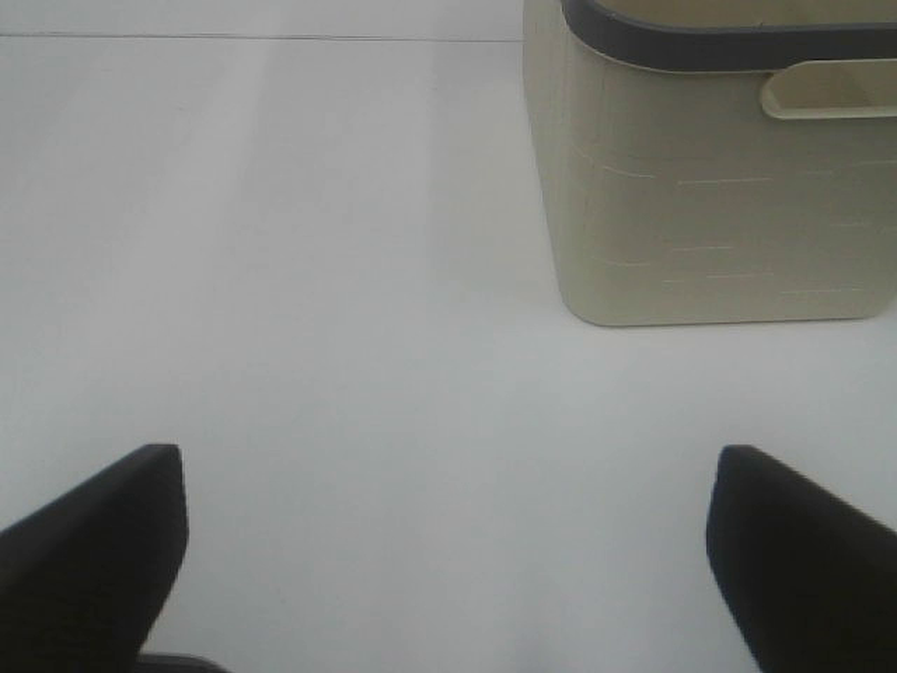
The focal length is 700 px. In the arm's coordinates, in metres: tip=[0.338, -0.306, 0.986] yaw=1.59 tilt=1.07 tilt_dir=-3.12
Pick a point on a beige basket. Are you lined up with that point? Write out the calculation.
Beige basket: pixel (715, 182)
Spot straight below the gripper: below the image
Gap right in the image: about 0.138 m
Gap up in the image: about 0.223 m
Image right, in the arm's axes = (cos(yaw), sin(yaw)) = (cos(1.59), sin(1.59)) = (-0.019, 1.000)
Image up, in the arm's axes = (-sin(yaw), cos(yaw)) = (-1.000, -0.019)
Move = gap right * image right + gap up * image up = 0.138 * (-0.019, 1.000) + 0.223 * (-1.000, -0.019) = (-0.226, 0.134) m
New position = tip + move = (0.338, -0.306) + (-0.226, 0.134) = (0.112, -0.172) m
Distance to move = sqrt((-0.226)^2 + 0.134^2) = 0.263 m
Lined up (within 0.02 m)? 0.263 >= 0.02, so no
